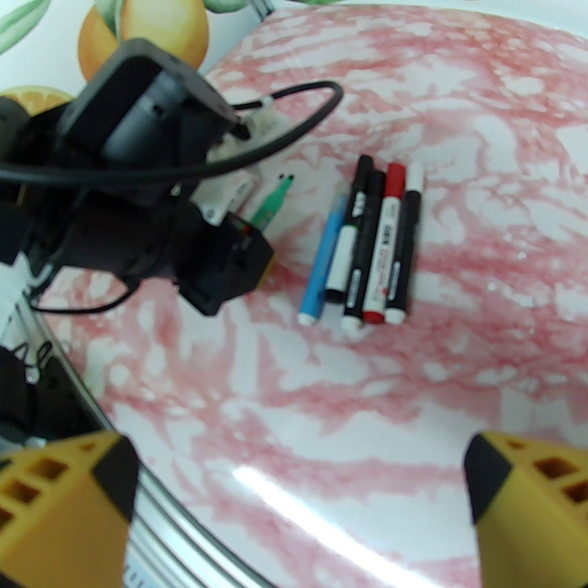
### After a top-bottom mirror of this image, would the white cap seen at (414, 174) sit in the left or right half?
right

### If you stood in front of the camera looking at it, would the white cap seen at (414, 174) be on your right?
no

